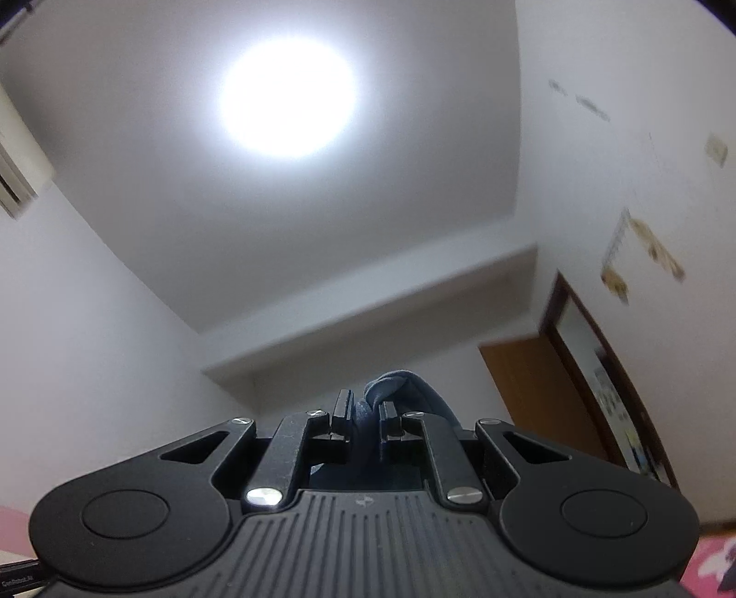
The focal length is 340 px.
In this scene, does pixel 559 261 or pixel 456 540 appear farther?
pixel 559 261

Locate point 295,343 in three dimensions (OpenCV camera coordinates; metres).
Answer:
(-0.509, 0.194, 2.430)

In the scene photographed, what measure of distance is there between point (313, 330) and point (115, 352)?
132.9 centimetres

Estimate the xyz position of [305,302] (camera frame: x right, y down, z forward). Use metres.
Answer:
(-0.433, -0.099, 2.445)

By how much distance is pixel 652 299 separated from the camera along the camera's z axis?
4.046 ft

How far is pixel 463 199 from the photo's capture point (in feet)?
7.27

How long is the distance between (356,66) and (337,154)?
1.680 ft

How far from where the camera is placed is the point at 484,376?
2688 millimetres

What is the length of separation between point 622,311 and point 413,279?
4.581 feet

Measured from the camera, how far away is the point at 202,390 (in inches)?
89.78

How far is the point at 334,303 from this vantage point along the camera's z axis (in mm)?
2390

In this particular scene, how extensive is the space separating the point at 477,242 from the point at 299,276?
1313 mm

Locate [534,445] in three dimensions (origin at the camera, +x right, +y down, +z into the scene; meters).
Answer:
(0.043, 0.033, 0.076)

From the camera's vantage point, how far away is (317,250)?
2.24 meters

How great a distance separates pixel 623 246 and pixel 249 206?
2030 mm

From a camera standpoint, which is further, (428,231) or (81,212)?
(428,231)

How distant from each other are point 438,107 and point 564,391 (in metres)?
2.21

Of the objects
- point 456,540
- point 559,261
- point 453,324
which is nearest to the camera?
point 456,540

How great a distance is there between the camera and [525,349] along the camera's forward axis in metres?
2.52

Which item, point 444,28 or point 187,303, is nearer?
point 444,28

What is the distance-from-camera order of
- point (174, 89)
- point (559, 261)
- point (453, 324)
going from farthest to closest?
point (453, 324) > point (559, 261) > point (174, 89)

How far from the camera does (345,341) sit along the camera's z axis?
2.98 metres

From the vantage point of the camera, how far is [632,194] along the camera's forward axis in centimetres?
112.8
